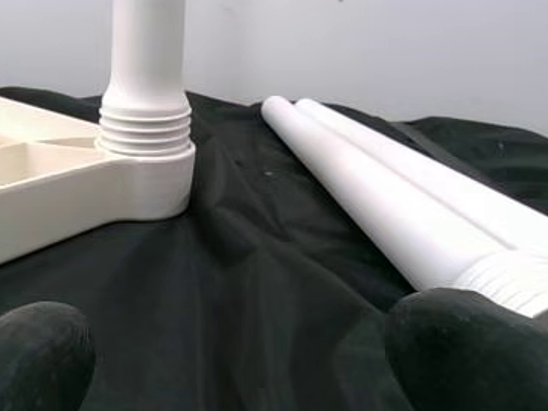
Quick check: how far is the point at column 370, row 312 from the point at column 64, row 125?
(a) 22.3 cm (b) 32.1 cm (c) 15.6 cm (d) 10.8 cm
a
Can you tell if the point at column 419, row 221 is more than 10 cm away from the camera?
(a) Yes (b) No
a
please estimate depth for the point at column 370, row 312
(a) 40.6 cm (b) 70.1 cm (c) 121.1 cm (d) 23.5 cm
d
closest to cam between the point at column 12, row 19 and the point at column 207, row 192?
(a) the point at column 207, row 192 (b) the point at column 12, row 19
a
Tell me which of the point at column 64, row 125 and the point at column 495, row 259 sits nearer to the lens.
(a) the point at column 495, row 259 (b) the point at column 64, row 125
a
